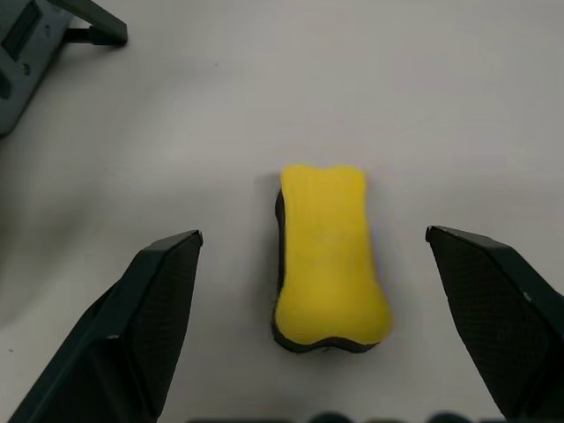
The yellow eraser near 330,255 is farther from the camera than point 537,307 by 0.064 m.
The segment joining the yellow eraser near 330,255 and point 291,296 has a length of 0.021 m.
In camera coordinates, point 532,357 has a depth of 0.062 m.
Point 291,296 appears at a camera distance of 0.117 m.
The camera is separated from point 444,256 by 0.096 m.
